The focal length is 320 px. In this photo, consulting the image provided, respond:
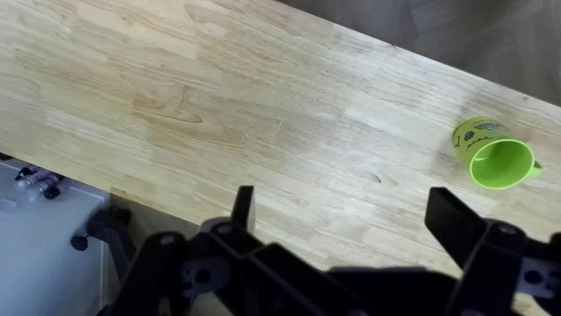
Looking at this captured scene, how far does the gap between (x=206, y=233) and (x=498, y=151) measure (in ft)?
1.952

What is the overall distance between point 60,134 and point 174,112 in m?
0.291

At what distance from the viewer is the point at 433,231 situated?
0.155 m

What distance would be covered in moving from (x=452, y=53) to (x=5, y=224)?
1874mm

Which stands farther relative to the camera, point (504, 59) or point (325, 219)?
point (504, 59)

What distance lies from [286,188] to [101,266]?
1703mm

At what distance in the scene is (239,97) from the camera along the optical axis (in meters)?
0.603

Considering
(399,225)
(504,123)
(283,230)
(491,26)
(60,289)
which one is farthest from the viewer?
(60,289)

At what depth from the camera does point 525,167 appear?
0.487 metres

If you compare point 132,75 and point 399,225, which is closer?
point 132,75

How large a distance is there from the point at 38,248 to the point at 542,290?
168.2 cm

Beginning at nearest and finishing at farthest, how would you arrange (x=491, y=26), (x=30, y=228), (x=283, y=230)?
(x=283, y=230), (x=491, y=26), (x=30, y=228)

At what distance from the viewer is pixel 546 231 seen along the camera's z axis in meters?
0.626

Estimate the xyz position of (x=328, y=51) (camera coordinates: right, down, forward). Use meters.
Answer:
(0.079, -0.181, 0.539)

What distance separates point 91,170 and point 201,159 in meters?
0.281

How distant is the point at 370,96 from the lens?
0.561 meters

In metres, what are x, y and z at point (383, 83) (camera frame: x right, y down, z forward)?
(0.173, -0.130, 0.547)

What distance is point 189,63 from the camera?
1.933 ft

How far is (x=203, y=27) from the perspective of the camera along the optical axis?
0.556m

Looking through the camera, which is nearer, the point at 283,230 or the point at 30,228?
the point at 283,230

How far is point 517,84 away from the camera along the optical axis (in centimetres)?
116.0

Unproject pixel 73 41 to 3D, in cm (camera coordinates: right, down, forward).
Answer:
(-39.4, -22.3, 60.7)

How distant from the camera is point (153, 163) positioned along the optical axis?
0.708m
